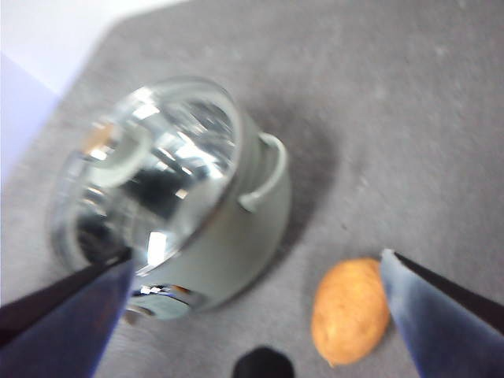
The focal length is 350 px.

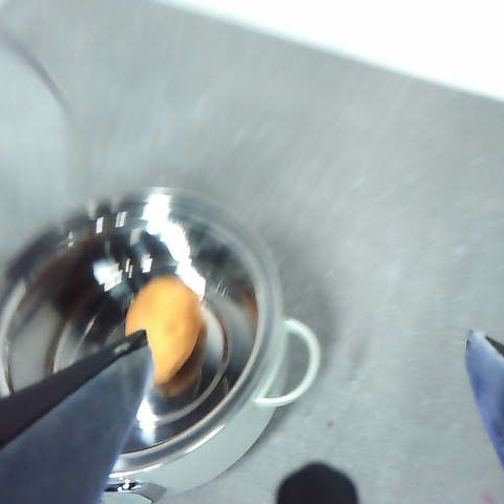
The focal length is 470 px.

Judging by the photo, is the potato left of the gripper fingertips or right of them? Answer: Left.
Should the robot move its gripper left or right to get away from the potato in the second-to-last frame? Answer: Left.
